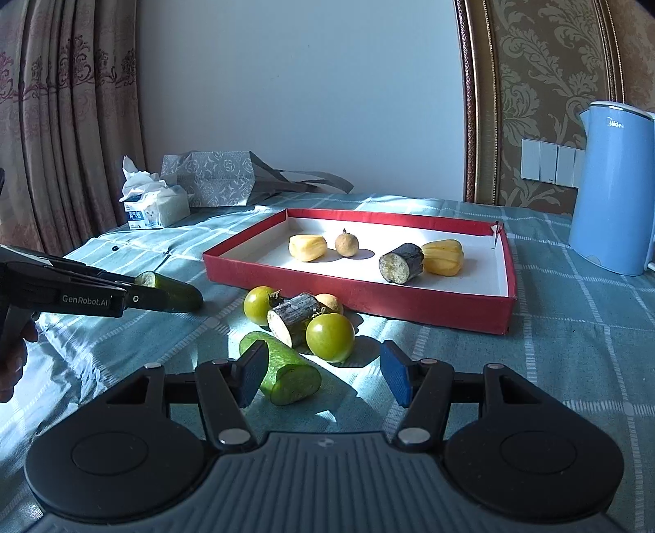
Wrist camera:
Depth to the tissue pack at 154,207, please. I need it in inches. Roughly is fine. Don't use digits.
Answer: Twenty-two inches
How distant is the tissue pack at 154,207 from the teal checked cloth at 573,349, in inches? Roughly is fine. Don't use digits.
Answer: Twenty-seven inches
What depth would a depth sensor at the camera report for the red tray at 356,297, in inches? Roughly is fine. Don't use digits.
Answer: Ten inches
camera to the dark sugarcane stub at 401,263 distance pls
I need it in inches. Roughly is fine. Don't use digits.
Answer: Eleven inches
Distance from camera: which is greater, the spot at 438,110 or the small longan at 330,302?
Answer: The spot at 438,110
Identify whichever of the grey patterned bag at 209,178 and the teal checked cloth at 573,349 lies farther from the camera.
Answer: The grey patterned bag
between the spot at 246,481 and the spot at 459,158 which is further from camera
Answer: The spot at 459,158
